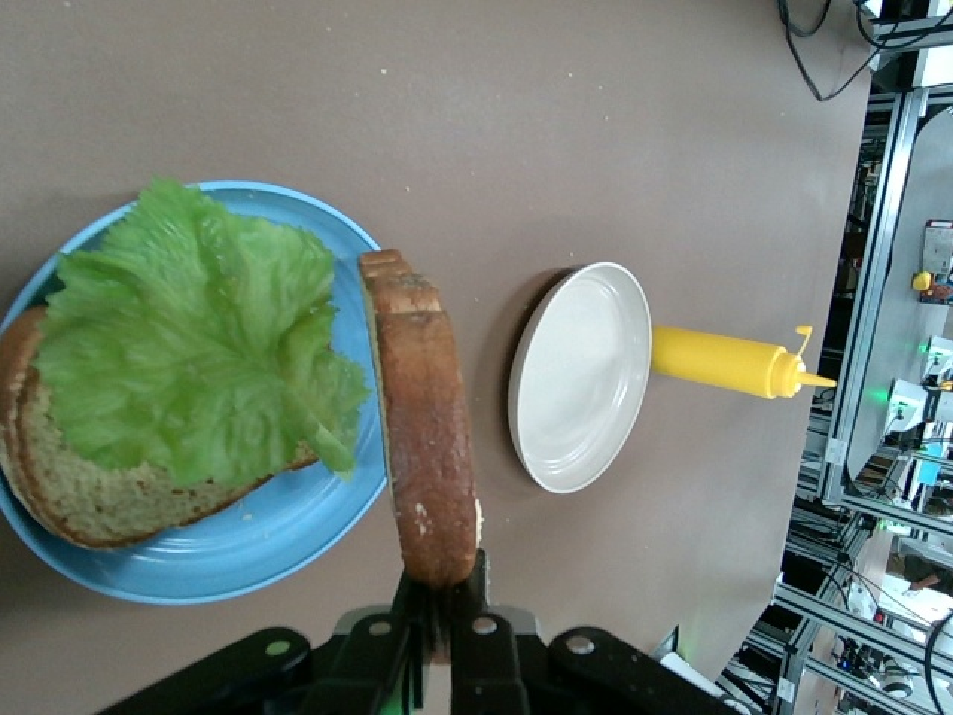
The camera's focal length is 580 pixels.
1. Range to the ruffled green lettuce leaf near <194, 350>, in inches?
7.7 inches.
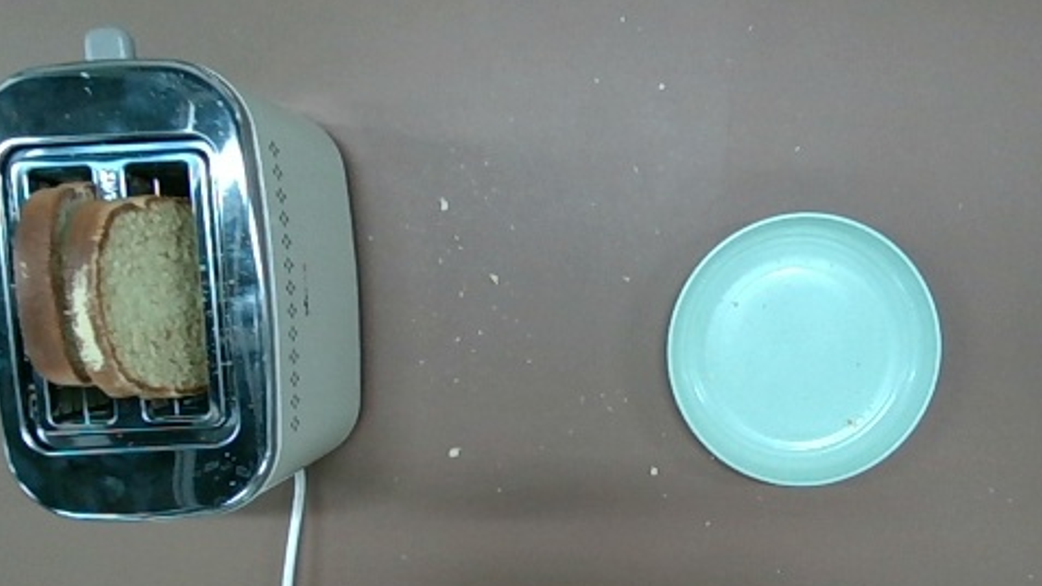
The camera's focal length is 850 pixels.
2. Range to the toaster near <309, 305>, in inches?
20.4 inches.
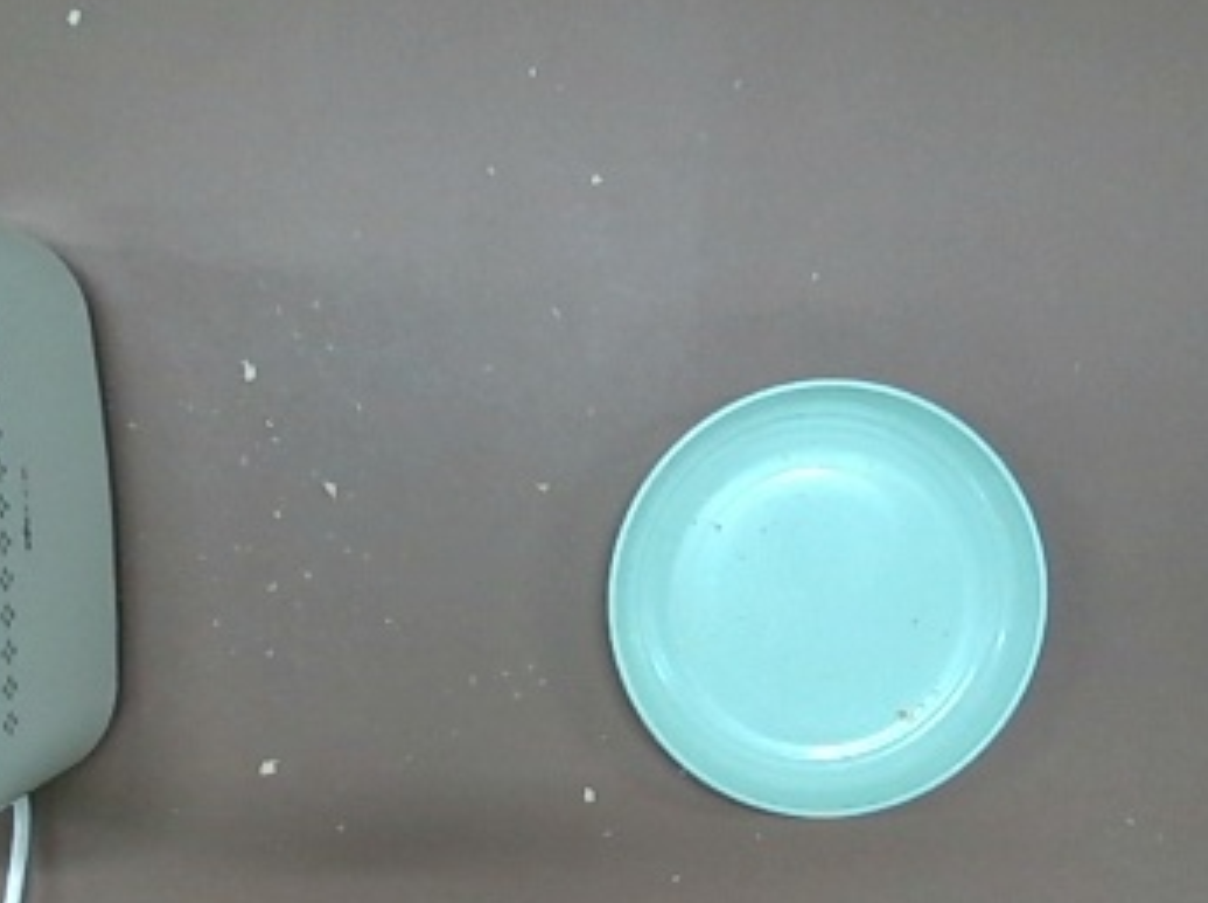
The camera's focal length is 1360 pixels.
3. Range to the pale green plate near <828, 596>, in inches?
24.7 inches.
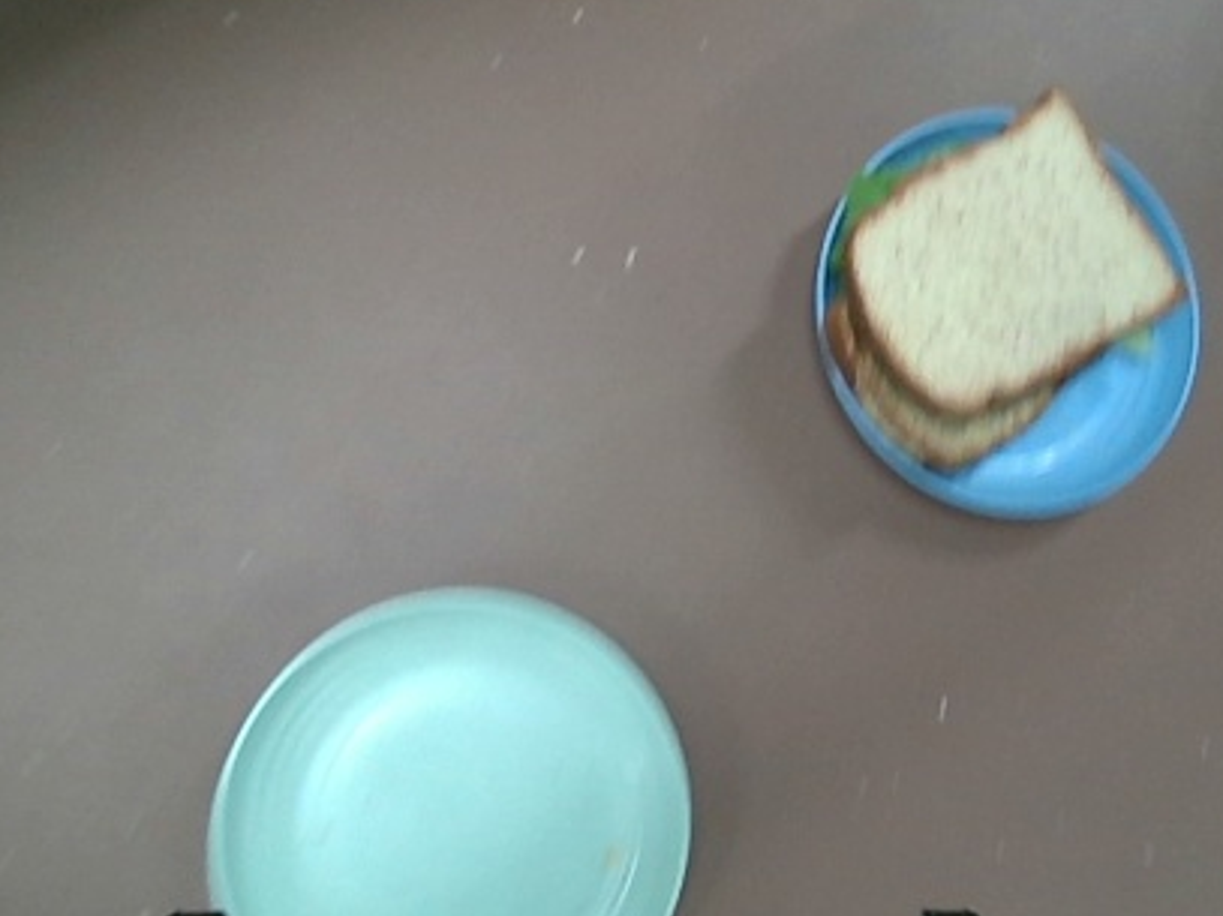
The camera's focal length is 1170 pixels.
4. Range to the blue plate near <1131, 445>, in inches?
22.7 inches.
